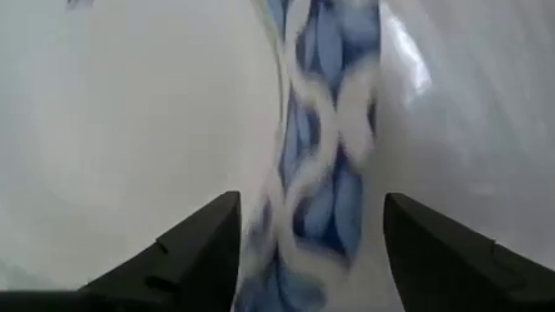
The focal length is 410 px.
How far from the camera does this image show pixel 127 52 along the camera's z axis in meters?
0.14

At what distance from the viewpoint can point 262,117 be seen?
5.40 inches

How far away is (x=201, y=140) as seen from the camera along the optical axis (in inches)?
5.54

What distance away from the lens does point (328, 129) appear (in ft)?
0.44

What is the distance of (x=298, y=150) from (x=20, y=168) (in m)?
0.10

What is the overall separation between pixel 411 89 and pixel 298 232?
5.9 centimetres

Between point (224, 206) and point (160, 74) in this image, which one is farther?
point (160, 74)

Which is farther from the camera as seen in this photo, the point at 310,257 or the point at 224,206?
the point at 310,257

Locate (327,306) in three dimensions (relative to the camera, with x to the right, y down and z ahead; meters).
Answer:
(0.016, 0.049, 0.136)

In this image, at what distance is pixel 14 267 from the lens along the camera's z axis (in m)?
0.15

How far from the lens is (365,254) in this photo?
0.13m

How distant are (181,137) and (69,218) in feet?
0.17

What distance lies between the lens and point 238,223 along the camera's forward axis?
0.10 m

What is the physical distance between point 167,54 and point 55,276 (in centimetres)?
9.1

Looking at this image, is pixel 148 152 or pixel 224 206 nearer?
pixel 224 206

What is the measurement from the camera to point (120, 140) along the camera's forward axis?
145mm

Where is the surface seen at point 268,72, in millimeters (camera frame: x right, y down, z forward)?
(-3, -28, 137)

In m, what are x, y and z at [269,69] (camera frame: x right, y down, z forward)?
(-0.003, -0.029, 0.136)

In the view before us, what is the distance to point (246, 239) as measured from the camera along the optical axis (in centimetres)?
13.8

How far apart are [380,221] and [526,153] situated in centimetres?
4.9

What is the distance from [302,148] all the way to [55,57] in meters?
0.10
